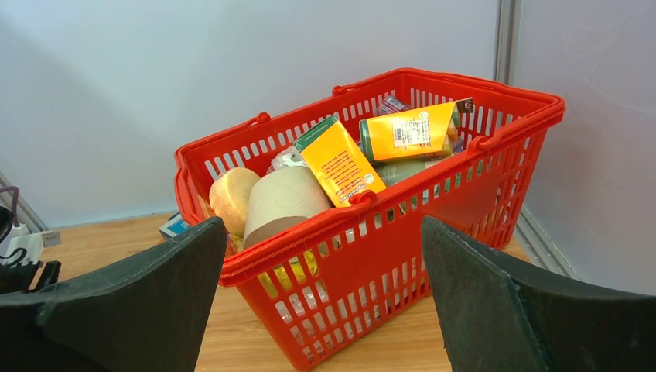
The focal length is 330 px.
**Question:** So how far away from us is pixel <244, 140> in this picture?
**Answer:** 53.9 cm.

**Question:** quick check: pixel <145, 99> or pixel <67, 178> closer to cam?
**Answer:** Pixel <145, 99>.

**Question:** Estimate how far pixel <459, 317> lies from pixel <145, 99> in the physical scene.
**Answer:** 77.5 cm.

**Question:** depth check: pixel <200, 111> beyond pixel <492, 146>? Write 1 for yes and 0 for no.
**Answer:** 1

